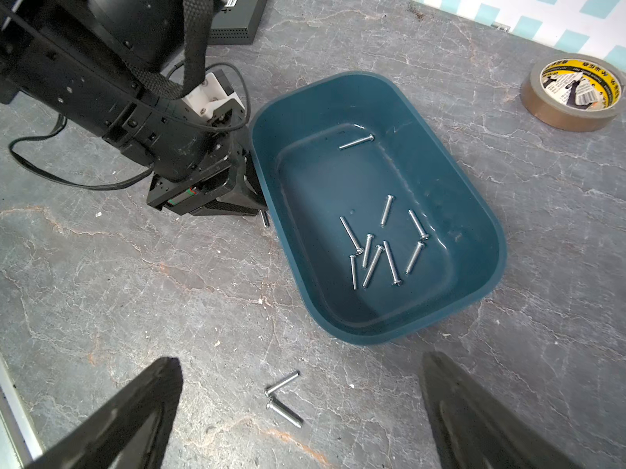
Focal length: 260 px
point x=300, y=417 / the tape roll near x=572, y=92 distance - 17.8 in
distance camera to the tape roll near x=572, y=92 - 12.8 in
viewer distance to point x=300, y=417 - 9.1 in
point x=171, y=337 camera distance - 10.2 in
